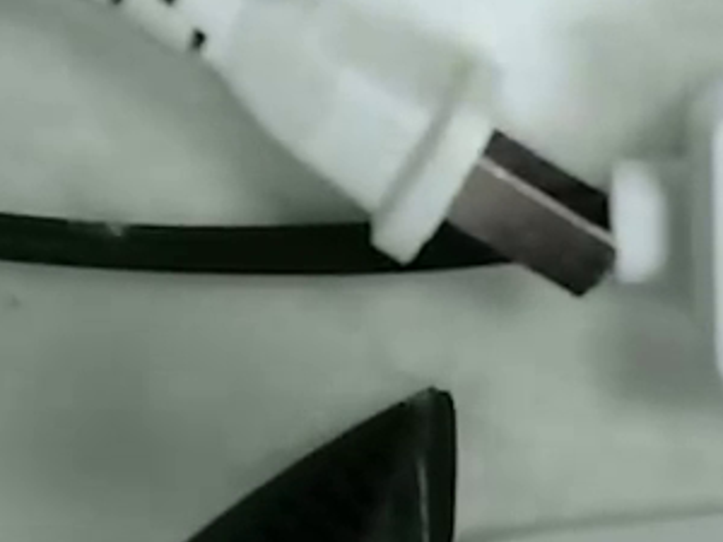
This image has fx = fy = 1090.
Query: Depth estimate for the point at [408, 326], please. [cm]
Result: About 11.7 cm.
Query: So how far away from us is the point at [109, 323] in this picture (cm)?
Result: Approximately 12.3 cm.
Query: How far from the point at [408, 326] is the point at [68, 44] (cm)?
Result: 4.4 cm or so.
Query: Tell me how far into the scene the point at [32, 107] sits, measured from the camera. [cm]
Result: 11.5 cm from the camera.
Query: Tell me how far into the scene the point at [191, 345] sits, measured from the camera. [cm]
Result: It's roughly 12.2 cm from the lens.
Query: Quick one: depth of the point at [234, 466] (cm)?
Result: 12.8 cm or so.
